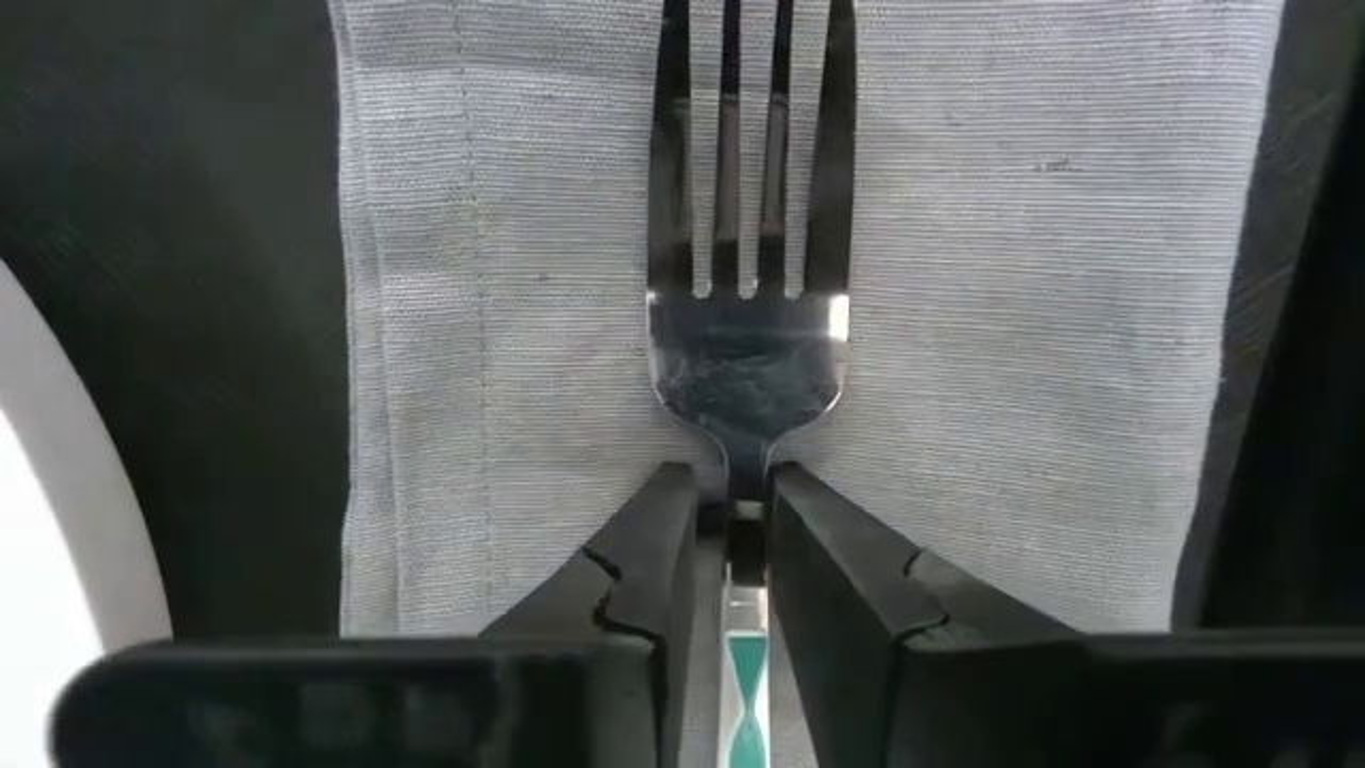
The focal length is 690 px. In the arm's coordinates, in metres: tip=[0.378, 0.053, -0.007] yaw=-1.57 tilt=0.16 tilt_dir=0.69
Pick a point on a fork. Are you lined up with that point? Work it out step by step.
Fork: at (745, 353)
Where the gripper would land: (745, 503)
Error right in the image ≈ 0.000 m
Error up in the image ≈ 0.024 m
Image right, in the arm's axes = (cos(yaw), sin(yaw)) = (cos(-1.57), sin(-1.57)) = (0.001, -1.000)
Image up, in the arm's axes = (-sin(yaw), cos(yaw)) = (1.000, 0.001)
Move = error right · image right + error up · image up = 0.000 · (0.001, -1.000) + 0.024 · (1.000, 0.001) = (0.024, 0.000) m
Goal = tip + move = (0.378, 0.053) + (0.024, 0.000) = (0.402, 0.053) m
Distance to move = √(0.024² + 0.000²) = 0.024 m
Lined up (within 0.02 m)? 0.024 ≥ 0.02, so no
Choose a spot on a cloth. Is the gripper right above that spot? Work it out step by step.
Cloth: at (1024, 321)
Where the gripper would land: (745, 503)
Error right in the image ≈ 0.041 m
Error up in the image ≈ 0.029 m
Image right, in the arm's axes = (cos(yaw), sin(yaw)) = (cos(-1.57), sin(-1.57)) = (0.001, -1.000)
Image up, in the arm's axes = (-sin(yaw), cos(yaw)) = (1.000, 0.001)
Move = error right · image right + error up · image up = 0.041 · (0.001, -1.000) + 0.029 · (1.000, 0.001) = (0.029, -0.041) m
Goal = tip + move = (0.378, 0.053) + (0.029, -0.041) = (0.407, 0.012) m
Distance to move = √(0.029² + (-0.041)²) = 0.050 m
Lined up (within 0.02 m)? 0.050 ≥ 0.02, so no
